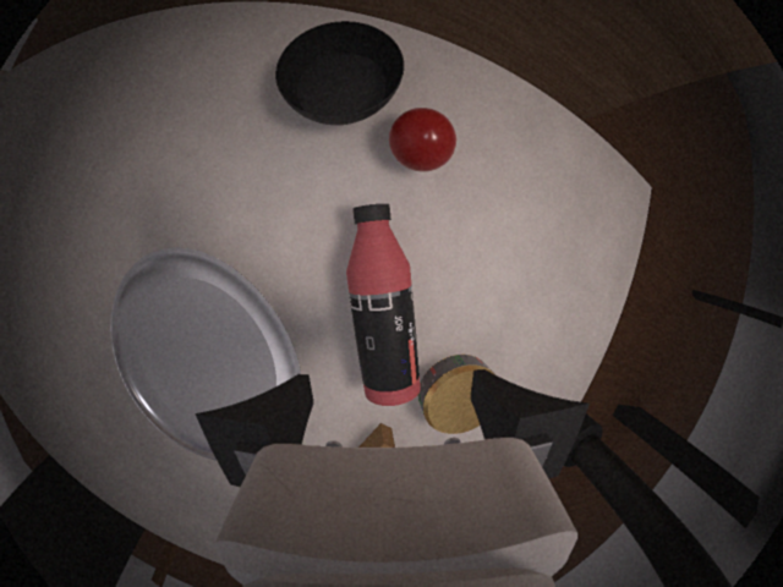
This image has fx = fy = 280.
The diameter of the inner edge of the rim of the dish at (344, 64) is 10.4 centimetres.
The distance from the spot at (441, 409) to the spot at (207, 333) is 24.9 centimetres.
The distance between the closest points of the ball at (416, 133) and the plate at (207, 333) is 16.1 centimetres.
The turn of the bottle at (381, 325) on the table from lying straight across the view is 84°.
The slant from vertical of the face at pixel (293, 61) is 14°.
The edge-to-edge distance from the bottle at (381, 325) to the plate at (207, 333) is 5.6 centimetres.
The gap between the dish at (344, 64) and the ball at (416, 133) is 1.5 centimetres.
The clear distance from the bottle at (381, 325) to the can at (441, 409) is 0.9 centimetres.
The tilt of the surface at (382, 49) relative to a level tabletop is 75°.
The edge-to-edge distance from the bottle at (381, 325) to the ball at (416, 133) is 3.5 centimetres.
